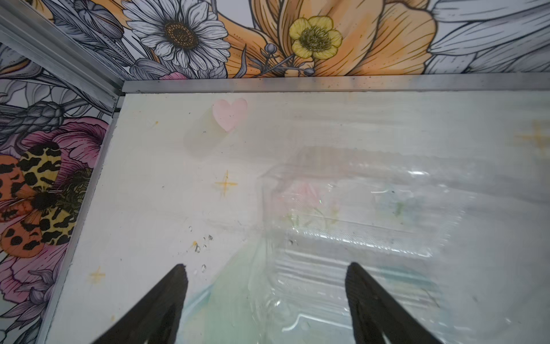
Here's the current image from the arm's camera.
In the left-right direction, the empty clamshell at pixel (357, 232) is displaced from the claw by 0.093 metres right.
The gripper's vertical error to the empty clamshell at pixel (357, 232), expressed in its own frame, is 0.062 metres down.
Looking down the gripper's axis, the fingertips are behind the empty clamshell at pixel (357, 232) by 0.090 metres.
